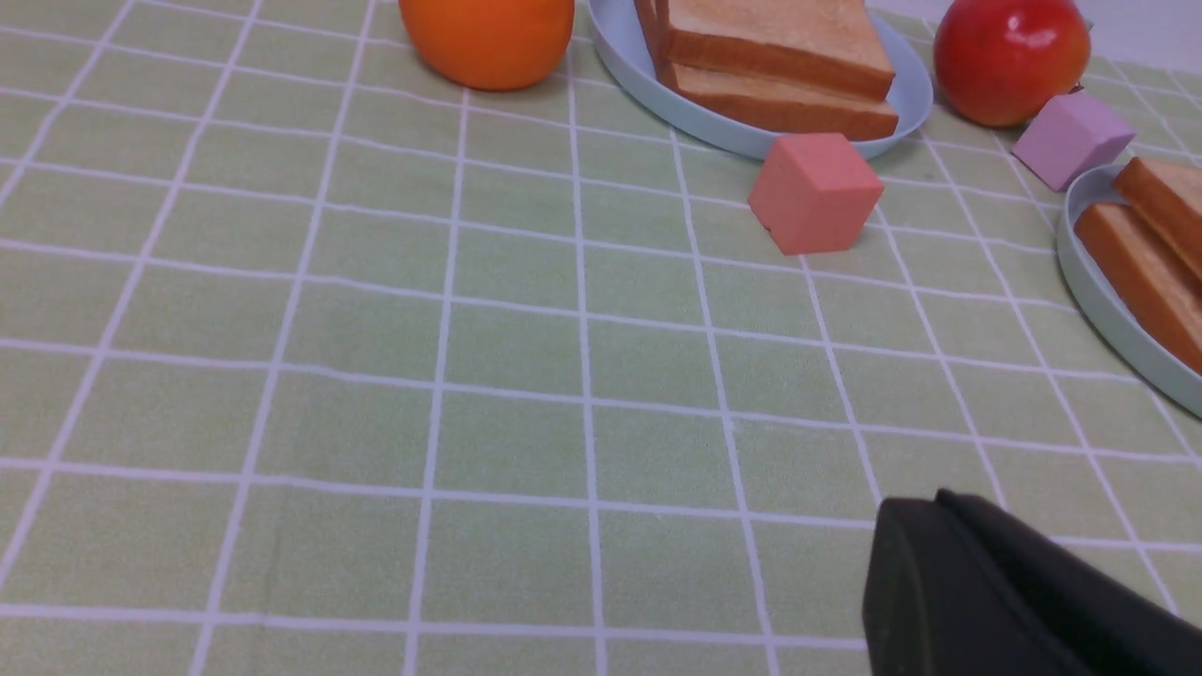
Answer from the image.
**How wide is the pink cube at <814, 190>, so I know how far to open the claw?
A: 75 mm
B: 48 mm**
B: 48 mm

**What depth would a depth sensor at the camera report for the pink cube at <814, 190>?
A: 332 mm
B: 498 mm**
A: 332 mm

